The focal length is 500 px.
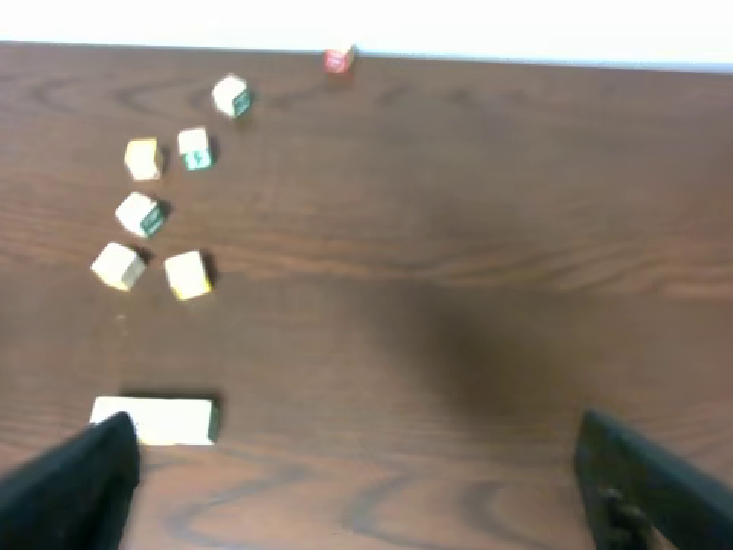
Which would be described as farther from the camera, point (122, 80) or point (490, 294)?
point (122, 80)

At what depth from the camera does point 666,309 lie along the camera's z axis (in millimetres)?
488

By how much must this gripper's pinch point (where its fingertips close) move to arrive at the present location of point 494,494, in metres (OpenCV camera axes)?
(0.106, 0.142, 0.307)

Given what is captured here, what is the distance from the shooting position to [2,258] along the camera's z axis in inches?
19.28

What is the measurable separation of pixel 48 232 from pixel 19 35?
1.100ft

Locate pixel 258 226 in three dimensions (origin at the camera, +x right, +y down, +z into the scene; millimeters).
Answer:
(-113, -51, 518)

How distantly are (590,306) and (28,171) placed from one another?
0.622 metres

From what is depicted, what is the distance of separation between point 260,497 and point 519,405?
0.760ft

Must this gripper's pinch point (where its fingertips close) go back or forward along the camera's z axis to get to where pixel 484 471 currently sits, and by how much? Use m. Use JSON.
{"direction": "forward", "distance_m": 0.315}

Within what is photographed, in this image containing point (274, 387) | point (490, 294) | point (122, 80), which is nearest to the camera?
point (274, 387)

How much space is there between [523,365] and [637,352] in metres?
0.109

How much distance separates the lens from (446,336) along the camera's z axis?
0.465 m

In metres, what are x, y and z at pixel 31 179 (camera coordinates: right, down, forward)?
(-0.377, -0.108, 0.539)

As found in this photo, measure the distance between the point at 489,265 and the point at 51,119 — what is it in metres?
0.544

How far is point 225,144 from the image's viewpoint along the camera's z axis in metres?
0.573

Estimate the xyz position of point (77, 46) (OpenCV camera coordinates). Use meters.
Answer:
(-0.391, -0.309, 0.649)

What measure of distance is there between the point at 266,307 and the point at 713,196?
0.501 meters

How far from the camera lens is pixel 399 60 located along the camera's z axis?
2.136 ft

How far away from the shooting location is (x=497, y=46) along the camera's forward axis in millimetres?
644

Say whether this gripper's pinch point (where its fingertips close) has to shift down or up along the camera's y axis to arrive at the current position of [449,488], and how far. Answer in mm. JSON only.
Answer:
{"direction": "down", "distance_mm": 138}

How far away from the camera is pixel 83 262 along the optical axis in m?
0.492

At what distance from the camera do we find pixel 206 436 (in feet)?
1.303

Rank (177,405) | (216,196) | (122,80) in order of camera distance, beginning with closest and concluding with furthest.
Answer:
(177,405) < (216,196) < (122,80)

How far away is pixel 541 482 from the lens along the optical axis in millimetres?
408

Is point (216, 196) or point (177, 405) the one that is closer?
point (177, 405)

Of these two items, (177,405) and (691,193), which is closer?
(177,405)

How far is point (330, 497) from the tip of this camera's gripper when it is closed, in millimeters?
334
